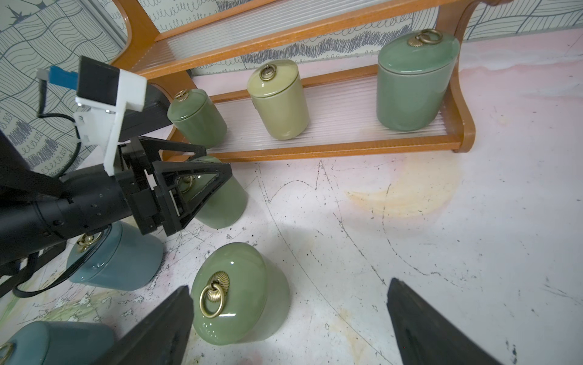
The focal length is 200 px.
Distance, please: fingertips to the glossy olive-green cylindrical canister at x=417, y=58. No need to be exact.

25 centimetres.

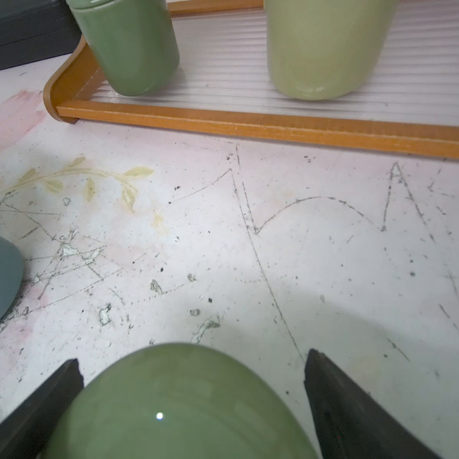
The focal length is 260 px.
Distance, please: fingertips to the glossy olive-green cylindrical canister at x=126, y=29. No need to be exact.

22 centimetres.

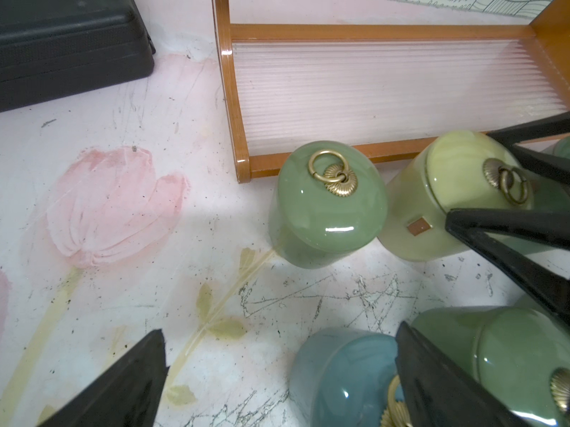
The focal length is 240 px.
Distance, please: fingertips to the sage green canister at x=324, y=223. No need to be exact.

7 centimetres.

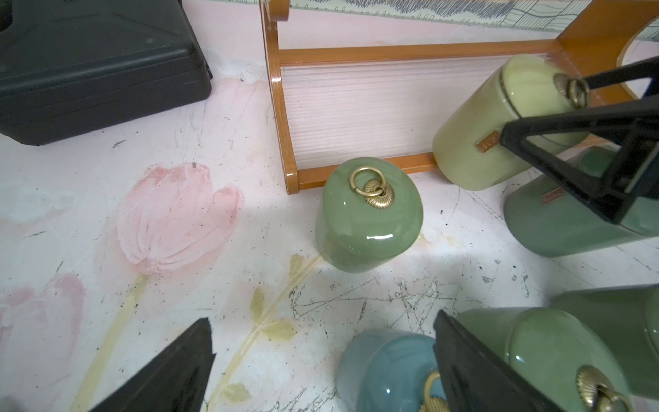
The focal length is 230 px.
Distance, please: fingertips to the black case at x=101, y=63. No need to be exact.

28 centimetres.

